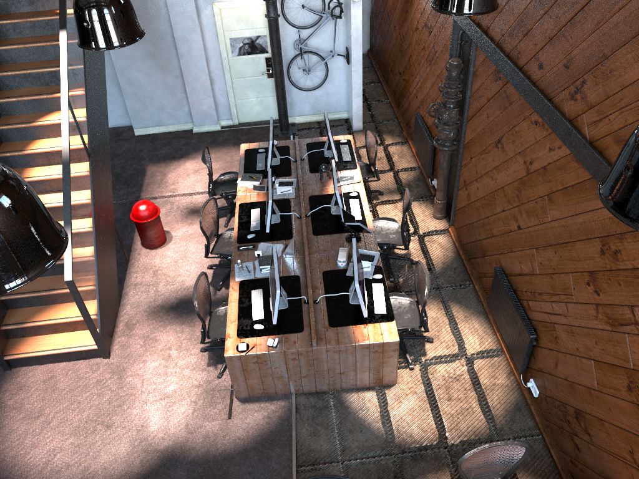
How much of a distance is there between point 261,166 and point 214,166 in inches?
70.3

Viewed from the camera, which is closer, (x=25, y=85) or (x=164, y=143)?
(x=25, y=85)

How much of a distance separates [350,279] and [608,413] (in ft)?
9.25

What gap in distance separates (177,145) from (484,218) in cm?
599

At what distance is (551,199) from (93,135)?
5291mm

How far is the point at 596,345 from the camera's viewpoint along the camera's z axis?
14.2ft

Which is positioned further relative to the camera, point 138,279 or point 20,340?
point 138,279

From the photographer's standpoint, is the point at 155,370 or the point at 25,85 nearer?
the point at 155,370

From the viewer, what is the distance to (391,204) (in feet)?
27.6

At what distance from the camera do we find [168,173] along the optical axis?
9.43 meters

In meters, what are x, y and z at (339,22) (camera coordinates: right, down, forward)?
(0.35, -3.71, 9.47)

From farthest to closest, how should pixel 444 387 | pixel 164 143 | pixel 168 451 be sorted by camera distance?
pixel 164 143, pixel 444 387, pixel 168 451

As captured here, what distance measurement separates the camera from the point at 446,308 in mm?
6761

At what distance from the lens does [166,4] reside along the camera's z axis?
29.5 ft

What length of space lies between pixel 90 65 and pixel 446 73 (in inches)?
181

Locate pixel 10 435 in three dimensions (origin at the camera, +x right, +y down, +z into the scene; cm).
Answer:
(-320, 203, 574)

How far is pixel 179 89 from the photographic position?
1008 cm

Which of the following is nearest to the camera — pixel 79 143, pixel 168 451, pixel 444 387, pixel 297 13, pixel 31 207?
pixel 31 207

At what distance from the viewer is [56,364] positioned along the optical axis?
21.1ft

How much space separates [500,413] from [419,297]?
143 centimetres

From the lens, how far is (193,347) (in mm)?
6491

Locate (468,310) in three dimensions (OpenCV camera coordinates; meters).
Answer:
(1.81, 0.86, 6.72)

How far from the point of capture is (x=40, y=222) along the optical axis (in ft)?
6.15
